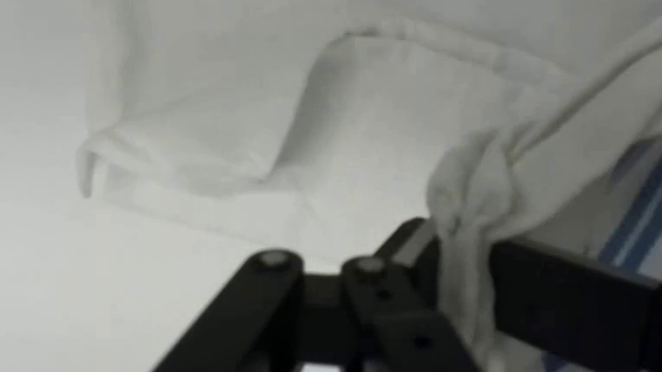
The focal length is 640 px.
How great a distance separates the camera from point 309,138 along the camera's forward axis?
26.5 cm

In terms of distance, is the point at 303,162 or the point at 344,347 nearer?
the point at 344,347

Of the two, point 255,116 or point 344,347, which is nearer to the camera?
point 344,347

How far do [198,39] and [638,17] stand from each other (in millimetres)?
165

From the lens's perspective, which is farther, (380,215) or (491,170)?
(380,215)

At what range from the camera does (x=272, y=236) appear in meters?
0.29

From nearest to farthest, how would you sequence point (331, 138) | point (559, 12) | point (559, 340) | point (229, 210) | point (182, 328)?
point (559, 340) → point (559, 12) → point (331, 138) → point (229, 210) → point (182, 328)

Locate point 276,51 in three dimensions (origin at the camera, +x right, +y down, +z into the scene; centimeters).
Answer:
(-2.2, -5.4, 25.2)

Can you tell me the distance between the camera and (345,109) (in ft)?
0.83

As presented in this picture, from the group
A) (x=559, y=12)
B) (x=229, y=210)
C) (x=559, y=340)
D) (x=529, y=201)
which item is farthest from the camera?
(x=229, y=210)

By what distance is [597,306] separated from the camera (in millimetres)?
117

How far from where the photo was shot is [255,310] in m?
0.11

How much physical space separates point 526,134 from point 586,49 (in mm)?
91

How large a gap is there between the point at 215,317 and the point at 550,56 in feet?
0.56

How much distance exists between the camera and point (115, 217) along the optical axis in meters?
0.32

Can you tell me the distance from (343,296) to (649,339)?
51mm

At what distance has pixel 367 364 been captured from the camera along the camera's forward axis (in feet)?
0.36

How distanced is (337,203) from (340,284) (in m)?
0.15

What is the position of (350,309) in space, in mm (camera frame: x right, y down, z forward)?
(4, 22, 116)

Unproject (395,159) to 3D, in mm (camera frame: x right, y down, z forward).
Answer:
(26, -11, 255)

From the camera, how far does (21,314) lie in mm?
374

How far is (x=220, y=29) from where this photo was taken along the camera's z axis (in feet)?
0.83
